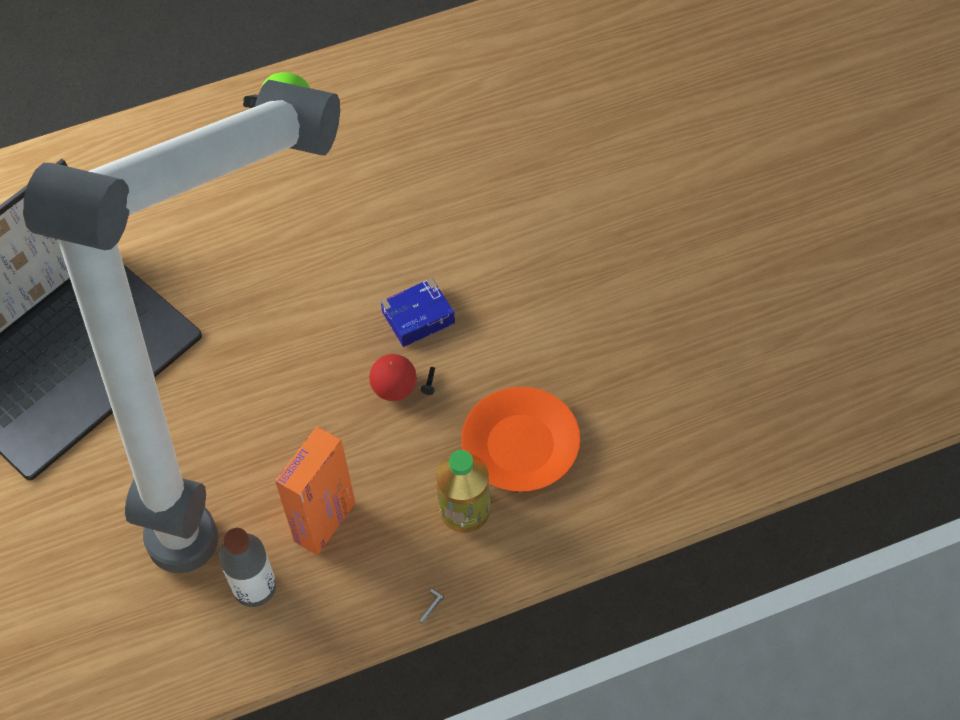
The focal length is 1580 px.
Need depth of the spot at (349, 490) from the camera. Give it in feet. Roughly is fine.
Approximately 7 ft.

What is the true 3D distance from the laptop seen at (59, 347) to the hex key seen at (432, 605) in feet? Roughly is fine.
Approximately 2 ft.

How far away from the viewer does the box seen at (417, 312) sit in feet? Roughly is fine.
Approximately 7 ft.

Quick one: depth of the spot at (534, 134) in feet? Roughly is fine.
Approximately 8 ft.

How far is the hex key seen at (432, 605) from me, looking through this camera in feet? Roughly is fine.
Approximately 7 ft.

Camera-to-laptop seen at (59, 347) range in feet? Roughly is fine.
Approximately 7 ft.

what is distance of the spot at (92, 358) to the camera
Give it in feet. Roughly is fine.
Approximately 7 ft.

